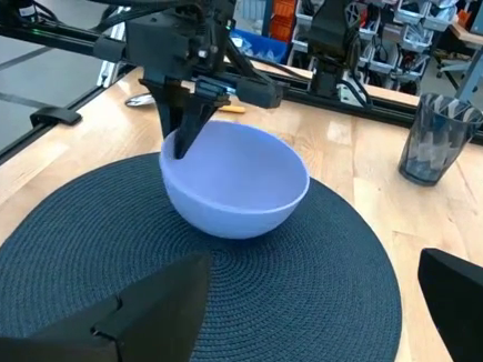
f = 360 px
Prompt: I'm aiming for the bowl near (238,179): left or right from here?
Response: left

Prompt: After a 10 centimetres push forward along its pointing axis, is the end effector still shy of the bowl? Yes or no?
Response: yes

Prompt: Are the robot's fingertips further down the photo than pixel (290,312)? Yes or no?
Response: no

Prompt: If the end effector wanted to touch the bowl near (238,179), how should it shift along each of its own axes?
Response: 5.8 centimetres left / 6.8 centimetres down / 31.0 centimetres forward

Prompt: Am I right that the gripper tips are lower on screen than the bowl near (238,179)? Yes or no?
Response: yes

